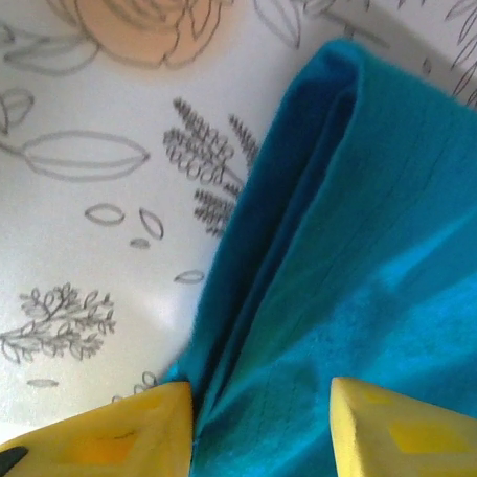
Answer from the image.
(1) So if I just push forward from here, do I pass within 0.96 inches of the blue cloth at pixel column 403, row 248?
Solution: No.
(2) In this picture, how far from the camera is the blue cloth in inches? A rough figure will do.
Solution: 4
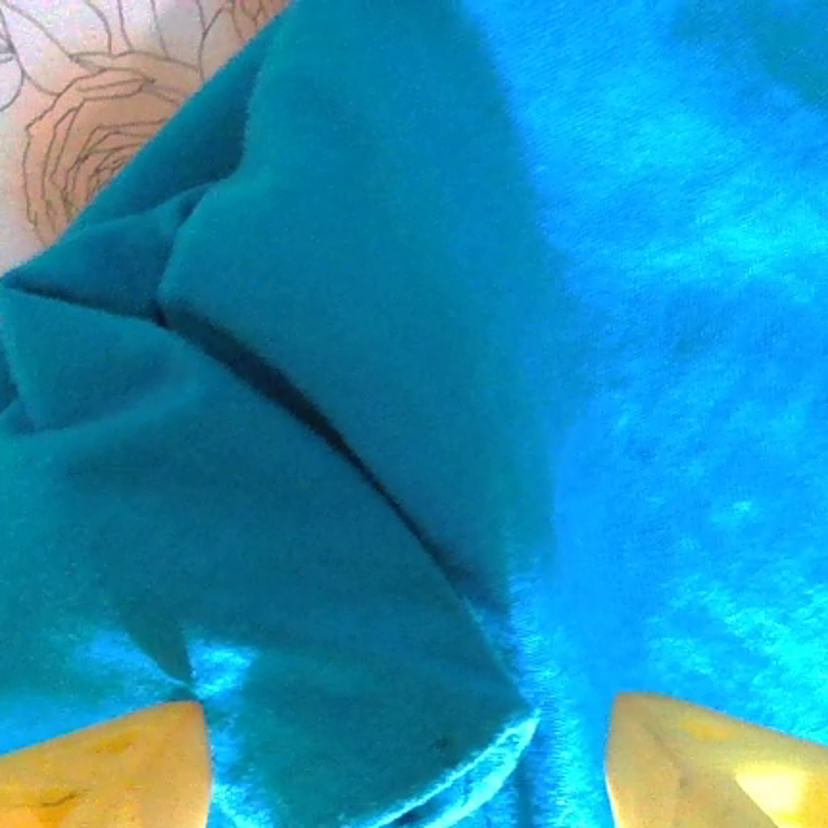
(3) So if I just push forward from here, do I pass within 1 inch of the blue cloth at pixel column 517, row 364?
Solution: No.
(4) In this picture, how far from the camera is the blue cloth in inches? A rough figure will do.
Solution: 5
